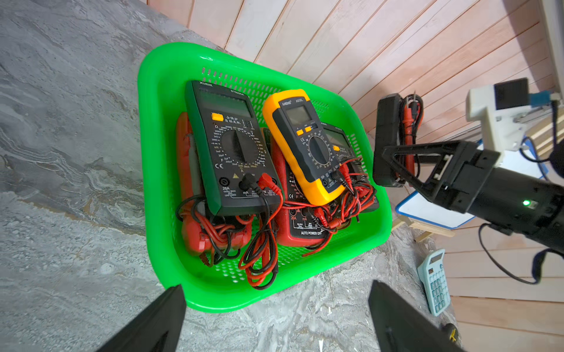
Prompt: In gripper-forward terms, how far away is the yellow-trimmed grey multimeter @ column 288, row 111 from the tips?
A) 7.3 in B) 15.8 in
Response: A) 7.3 in

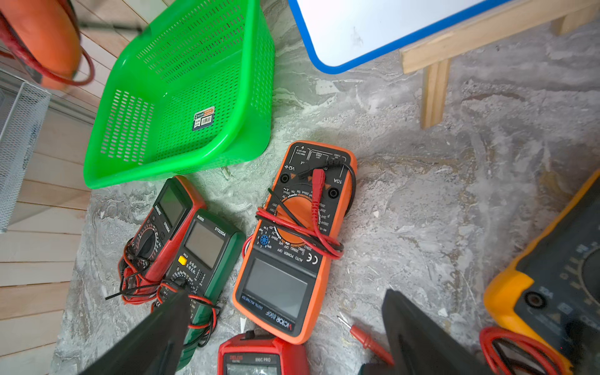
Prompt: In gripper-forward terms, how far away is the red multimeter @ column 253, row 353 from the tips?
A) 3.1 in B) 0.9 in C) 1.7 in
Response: C) 1.7 in

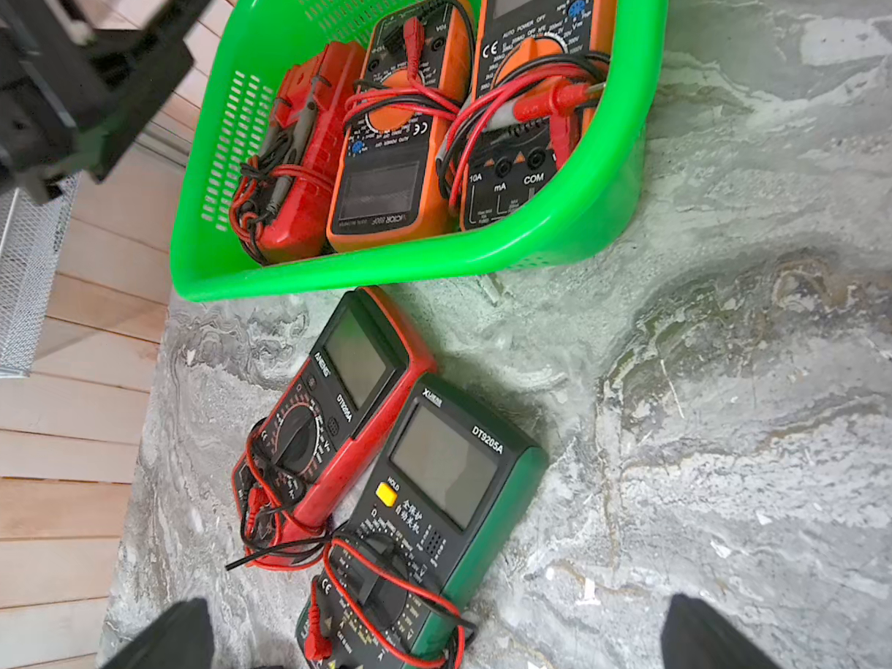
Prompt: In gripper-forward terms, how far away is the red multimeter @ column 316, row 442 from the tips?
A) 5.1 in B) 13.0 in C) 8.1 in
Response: C) 8.1 in

